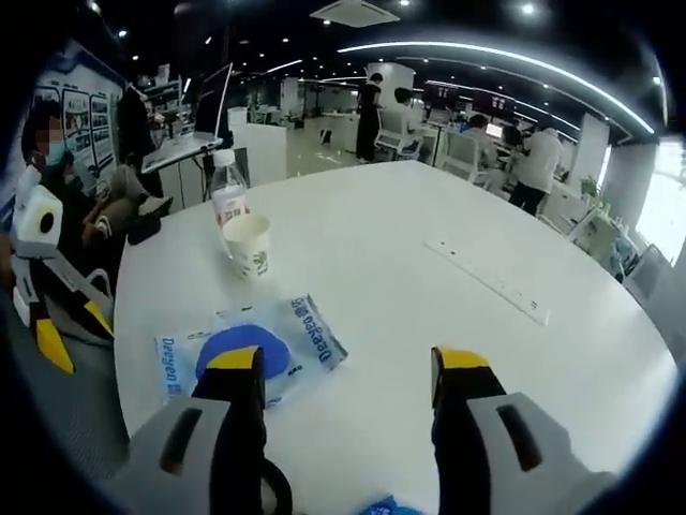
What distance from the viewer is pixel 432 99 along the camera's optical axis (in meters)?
2.79

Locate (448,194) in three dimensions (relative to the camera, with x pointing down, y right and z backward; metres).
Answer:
(-0.192, 0.335, -0.678)

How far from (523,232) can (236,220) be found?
2.420 ft

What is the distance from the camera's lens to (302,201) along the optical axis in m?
0.54

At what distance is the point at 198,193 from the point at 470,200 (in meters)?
1.93

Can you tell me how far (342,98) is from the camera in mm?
4335

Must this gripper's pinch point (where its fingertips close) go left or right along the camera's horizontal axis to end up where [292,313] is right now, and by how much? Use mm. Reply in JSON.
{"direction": "left", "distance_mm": 78}

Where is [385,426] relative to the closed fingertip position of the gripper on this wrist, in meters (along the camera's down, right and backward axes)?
(0.116, 0.027, -0.046)

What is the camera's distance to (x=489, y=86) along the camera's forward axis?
2.38 metres

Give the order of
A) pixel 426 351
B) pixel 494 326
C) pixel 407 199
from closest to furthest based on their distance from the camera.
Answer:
1. pixel 426 351
2. pixel 494 326
3. pixel 407 199

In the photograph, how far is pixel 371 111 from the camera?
9.725 ft

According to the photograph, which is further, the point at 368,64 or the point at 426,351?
the point at 368,64

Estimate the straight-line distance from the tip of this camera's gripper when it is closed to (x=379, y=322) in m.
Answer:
0.16

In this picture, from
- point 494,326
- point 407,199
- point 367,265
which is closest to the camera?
point 494,326

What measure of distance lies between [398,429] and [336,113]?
5162mm

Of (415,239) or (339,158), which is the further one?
(339,158)

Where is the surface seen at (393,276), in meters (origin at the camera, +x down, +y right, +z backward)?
(0.037, 0.074, -0.353)

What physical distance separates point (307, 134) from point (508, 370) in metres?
5.16

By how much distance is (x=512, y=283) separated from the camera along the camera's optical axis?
1.157 ft

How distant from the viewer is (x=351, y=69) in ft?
12.93

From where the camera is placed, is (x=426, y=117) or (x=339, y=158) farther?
(x=339, y=158)

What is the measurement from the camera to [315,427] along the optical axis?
169 mm

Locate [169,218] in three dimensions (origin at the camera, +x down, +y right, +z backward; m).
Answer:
(-0.089, -0.454, -0.446)

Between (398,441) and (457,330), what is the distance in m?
0.17

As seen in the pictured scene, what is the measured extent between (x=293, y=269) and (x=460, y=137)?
250.3 cm

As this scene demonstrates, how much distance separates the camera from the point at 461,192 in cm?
71.7

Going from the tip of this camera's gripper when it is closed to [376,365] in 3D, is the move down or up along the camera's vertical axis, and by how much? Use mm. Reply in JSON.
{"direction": "down", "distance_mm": 71}
